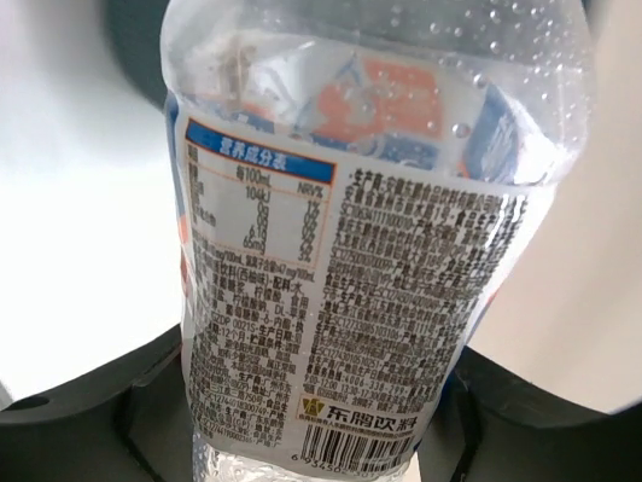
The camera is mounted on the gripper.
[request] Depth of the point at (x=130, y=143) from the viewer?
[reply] It's about 0.378m away.
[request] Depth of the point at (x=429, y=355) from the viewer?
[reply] It's about 0.079m away.
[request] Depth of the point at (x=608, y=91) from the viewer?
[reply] It's about 0.599m away.
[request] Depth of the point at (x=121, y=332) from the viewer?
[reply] It's about 0.476m away.
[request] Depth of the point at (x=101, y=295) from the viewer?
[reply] It's about 0.433m away.
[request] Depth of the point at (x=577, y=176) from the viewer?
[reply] It's about 0.672m away.
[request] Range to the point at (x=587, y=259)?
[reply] The point at (x=587, y=259) sits about 0.711m away.
